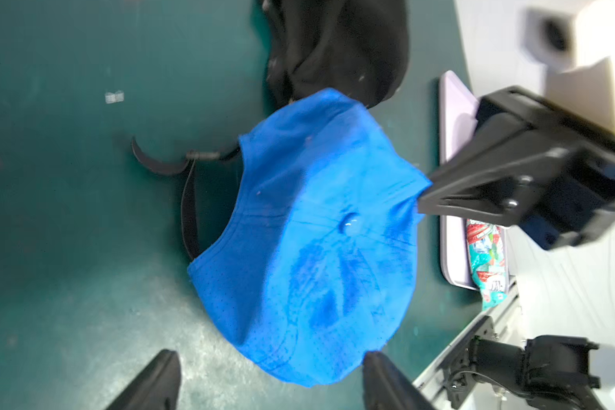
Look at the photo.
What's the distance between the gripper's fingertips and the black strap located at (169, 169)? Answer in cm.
Roughly 15.6 centimeters.
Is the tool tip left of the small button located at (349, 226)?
yes
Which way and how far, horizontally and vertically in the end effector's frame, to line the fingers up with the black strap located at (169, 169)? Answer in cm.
It's 7.7 centimeters to the left and 2.7 centimeters up in the gripper's frame.
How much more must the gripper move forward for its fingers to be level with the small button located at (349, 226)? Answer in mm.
Roughly 58 millimeters ahead of the tips.
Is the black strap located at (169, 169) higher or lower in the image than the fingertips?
In the image, the black strap located at (169, 169) appears higher than the fingertips.
